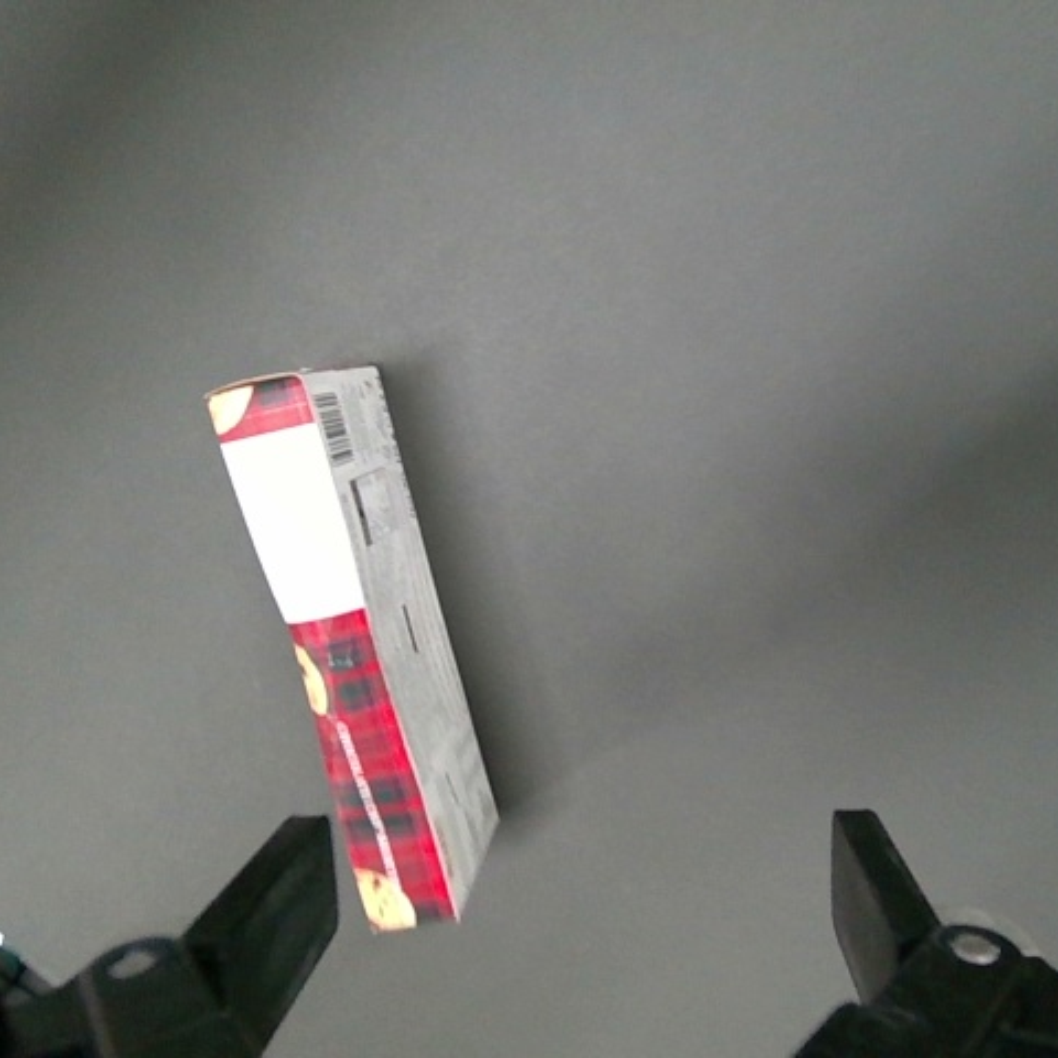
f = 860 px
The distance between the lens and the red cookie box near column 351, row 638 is three hundred forty-three millimetres.
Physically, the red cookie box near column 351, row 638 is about two hundred thirty-seven millimetres in length.
